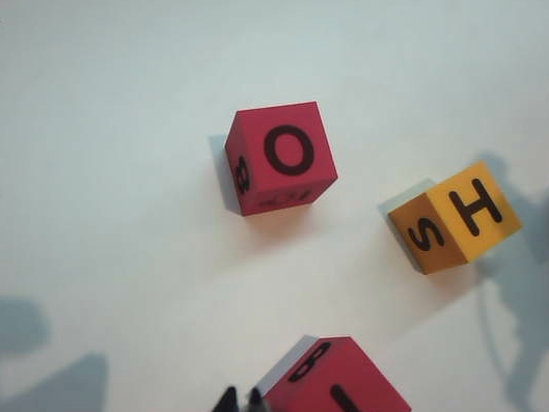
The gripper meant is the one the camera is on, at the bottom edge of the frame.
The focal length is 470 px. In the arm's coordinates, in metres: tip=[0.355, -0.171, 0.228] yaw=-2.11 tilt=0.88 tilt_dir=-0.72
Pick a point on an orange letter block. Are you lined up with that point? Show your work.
Orange letter block: pixel (462, 217)
Where the gripper would land if lowered vertically: (199, 396)
Error right in the picture ≈ 0.148 m
Error up in the picture ≈ 0.106 m
Picture right, in the arm's axes = (cos(yaw), sin(yaw)) = (cos(-2.11), sin(-2.11)) = (-0.513, -0.858)
Picture up, in the arm's axes = (-sin(yaw), cos(yaw)) = (0.858, -0.513)
Move = error right * picture right + error up * picture up = 0.148 * (-0.513, -0.858) + 0.106 * (0.858, -0.513) = (0.015, -0.181) m
New position = tip + move = (0.355, -0.171) + (0.015, -0.181) = (0.370, -0.352) m
Distance to move = sqrt(0.015^2 + (-0.181)^2) = 0.182 m
Lined up (within 0.02 m)? 0.182 >= 0.02, so no
